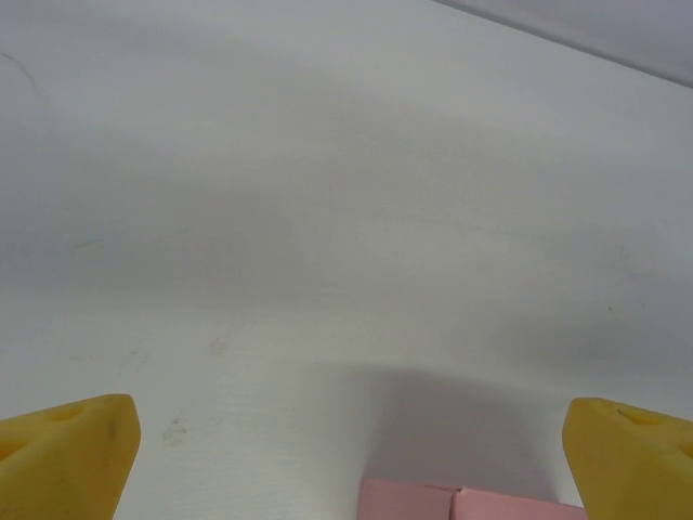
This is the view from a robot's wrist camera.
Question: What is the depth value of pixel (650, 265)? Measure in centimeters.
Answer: around 41.8 cm

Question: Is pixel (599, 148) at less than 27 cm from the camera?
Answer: nope

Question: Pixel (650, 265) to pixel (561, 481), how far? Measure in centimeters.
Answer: around 24.3 cm

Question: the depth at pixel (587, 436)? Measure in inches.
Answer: around 3.3 in

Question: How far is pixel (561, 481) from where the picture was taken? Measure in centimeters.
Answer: around 30.1 cm

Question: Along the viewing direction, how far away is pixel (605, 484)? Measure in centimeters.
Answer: around 7.9 cm

